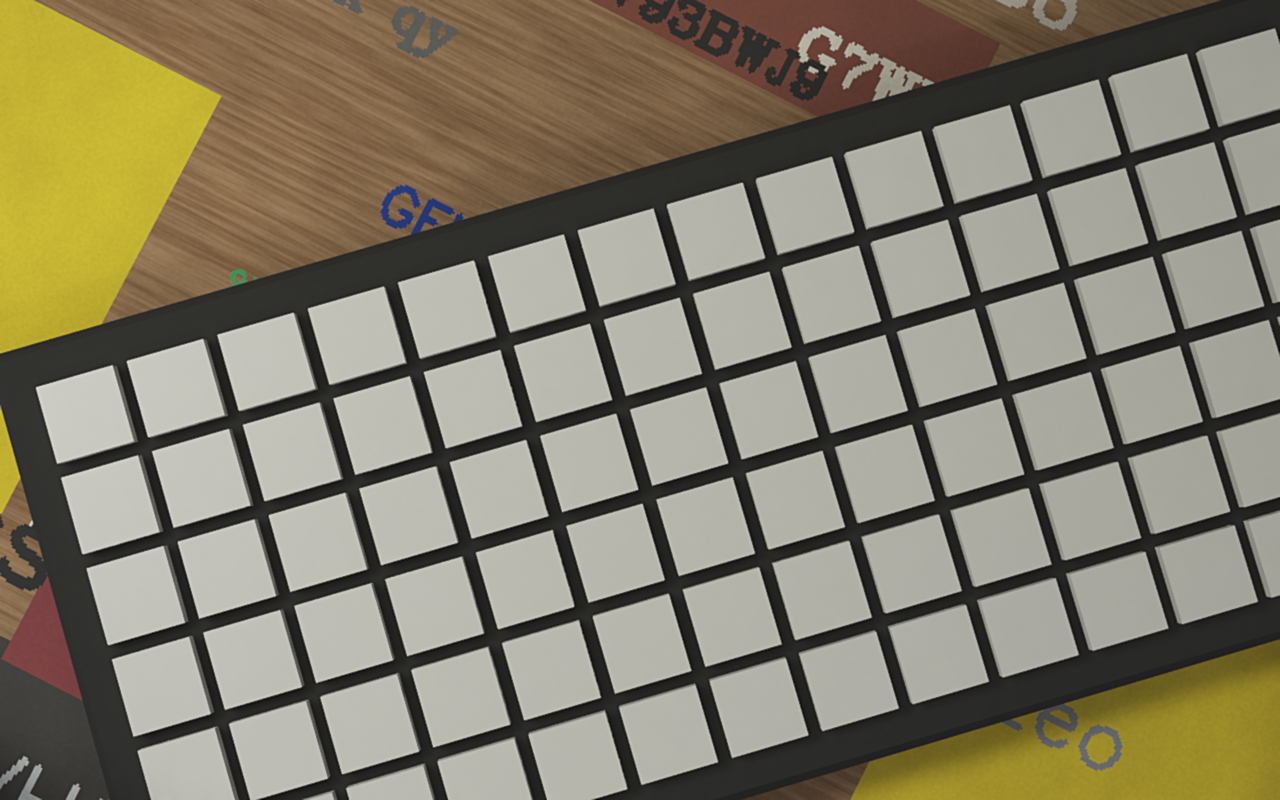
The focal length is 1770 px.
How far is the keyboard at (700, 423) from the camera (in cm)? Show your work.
Physical size ~ 12.9 cm
Endpoints: (628, 172), (804, 780)
Size in the image = sqrt((804 - 628)**2 + (780 - 172)**2) = 633 px
Distance from the camera = focal length * physical size / size in the image = 1770 * 12.9 / 633 = 36.1 cm
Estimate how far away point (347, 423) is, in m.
0.358
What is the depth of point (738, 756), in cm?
35.9
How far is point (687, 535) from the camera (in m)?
0.358
